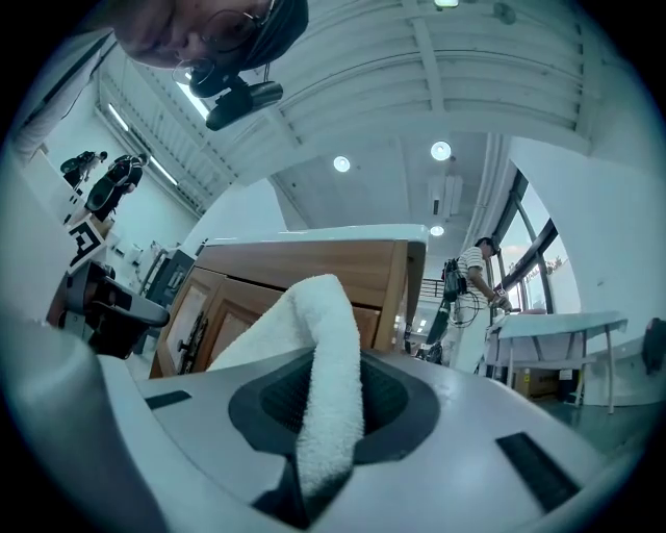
Quick one: the point at (250,178) nearer the lens than the point at (200,257)?
No.

Quick one: the point at (341,122) nearer the lens than the point at (334,287)?
No.

Quick one: the point at (353,347) nearer the lens than the point at (252,292)?
Yes.

